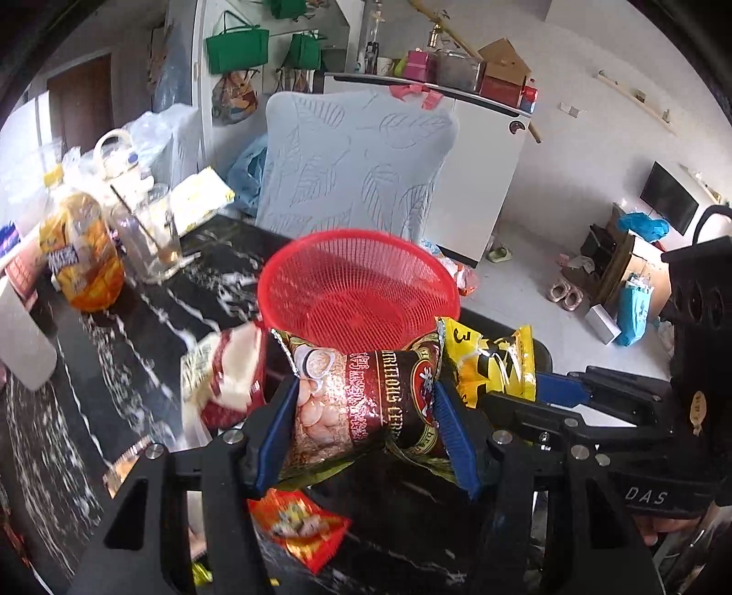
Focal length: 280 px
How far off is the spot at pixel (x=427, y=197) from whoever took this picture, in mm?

517

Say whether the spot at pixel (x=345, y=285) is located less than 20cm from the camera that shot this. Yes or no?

No

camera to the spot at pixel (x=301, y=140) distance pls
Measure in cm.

54.1

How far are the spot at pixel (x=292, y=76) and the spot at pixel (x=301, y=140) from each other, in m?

1.985

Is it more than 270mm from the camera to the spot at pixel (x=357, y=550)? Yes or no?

No

